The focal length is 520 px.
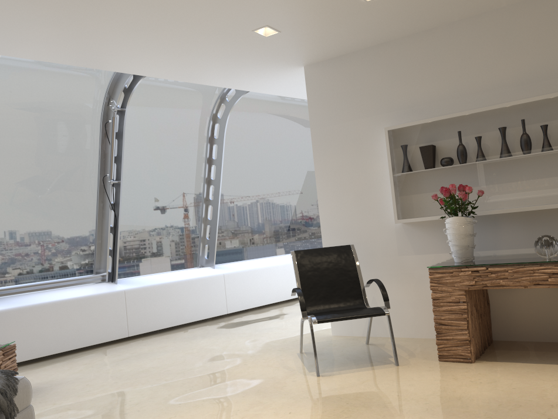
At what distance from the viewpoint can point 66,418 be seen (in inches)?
144

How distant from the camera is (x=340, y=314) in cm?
421

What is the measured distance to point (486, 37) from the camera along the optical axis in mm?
4623

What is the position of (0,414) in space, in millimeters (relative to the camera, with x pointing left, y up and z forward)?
(1512, -1110, 2827)

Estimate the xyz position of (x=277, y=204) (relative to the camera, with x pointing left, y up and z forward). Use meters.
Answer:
(0.02, 0.08, 8.71)

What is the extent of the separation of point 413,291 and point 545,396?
191cm

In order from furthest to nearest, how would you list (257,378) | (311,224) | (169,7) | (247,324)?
1. (311,224)
2. (247,324)
3. (257,378)
4. (169,7)

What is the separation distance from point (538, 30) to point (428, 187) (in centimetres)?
159

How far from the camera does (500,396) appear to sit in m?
3.24

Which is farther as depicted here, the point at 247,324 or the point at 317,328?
the point at 247,324

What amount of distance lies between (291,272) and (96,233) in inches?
126

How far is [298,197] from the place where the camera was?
902 centimetres

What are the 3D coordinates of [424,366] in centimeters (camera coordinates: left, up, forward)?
(-113, -122, 404)

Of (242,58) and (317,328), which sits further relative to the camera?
(317,328)

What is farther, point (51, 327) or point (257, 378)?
point (51, 327)

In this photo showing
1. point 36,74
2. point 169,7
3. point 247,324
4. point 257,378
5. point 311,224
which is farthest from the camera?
point 311,224

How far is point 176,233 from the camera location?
7.42 m

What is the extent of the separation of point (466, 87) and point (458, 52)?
336 mm

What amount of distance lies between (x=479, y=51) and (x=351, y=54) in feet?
4.13

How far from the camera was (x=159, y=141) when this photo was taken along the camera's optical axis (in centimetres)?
695

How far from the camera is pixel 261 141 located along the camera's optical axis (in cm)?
821

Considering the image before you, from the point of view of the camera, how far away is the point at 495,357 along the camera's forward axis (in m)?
4.11

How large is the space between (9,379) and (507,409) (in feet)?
9.65
